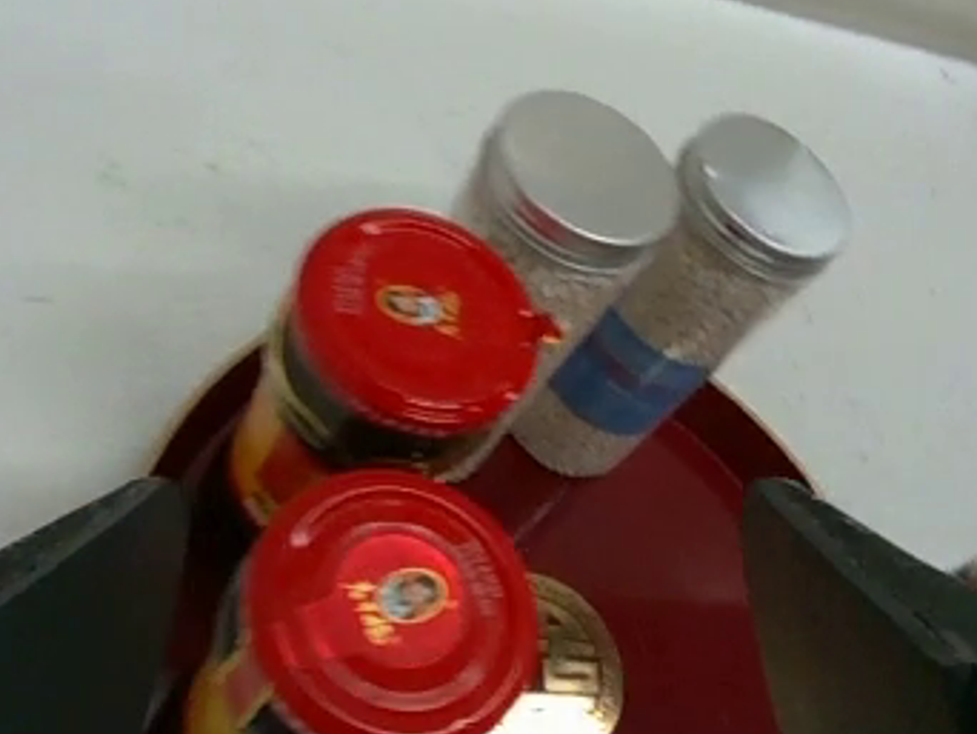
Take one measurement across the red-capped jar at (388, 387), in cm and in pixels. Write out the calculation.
True size ≈ 5.9 cm
Edges: (273, 330), (485, 436)
Size in the image = √((485 − 273)² + (436 − 330)²) = 237 px
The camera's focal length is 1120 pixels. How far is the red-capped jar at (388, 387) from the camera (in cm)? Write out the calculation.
Depth = focal length × true size / size in the image = 1120 × 5.9 / 237 = 27.9 cm
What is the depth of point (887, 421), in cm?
55.2
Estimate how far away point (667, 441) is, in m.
0.480
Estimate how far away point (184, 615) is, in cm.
35.1
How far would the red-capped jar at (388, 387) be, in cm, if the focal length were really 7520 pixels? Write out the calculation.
Depth = focal length × true size / size in the image = 7520 × 5.9 / 237 = 187.2 cm
